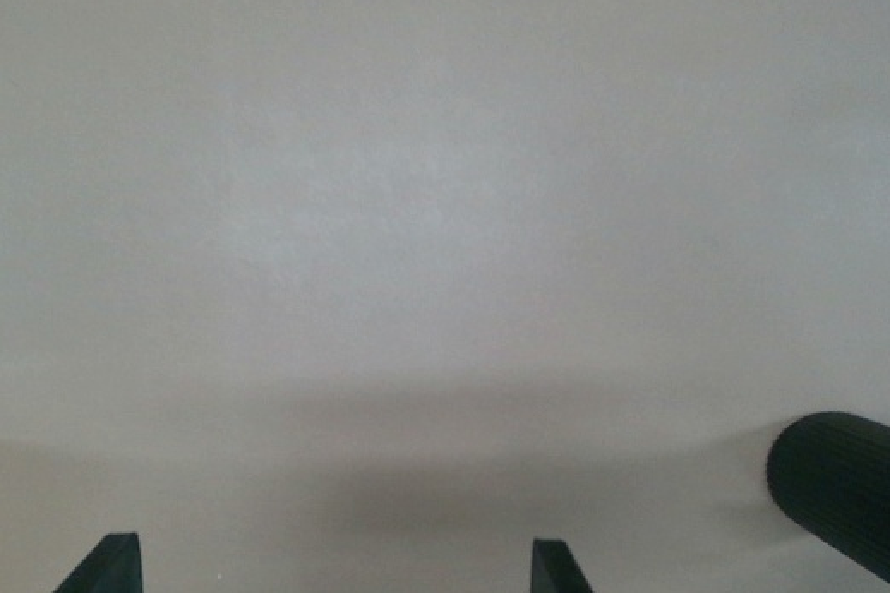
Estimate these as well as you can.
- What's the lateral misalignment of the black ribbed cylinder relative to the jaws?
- Looks like 32.1 centimetres to the right.
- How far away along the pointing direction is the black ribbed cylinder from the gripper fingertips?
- That'd be 26.2 centimetres.
